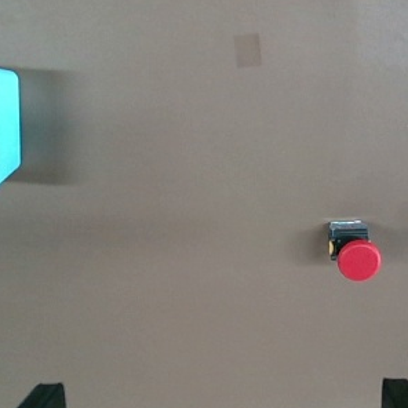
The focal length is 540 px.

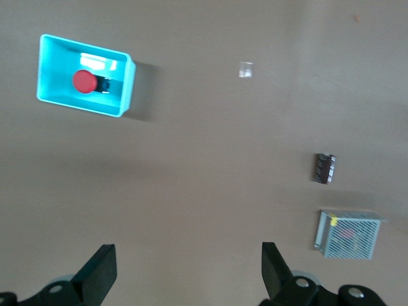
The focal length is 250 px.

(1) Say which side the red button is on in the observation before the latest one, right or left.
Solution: right
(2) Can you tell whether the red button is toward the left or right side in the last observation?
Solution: left
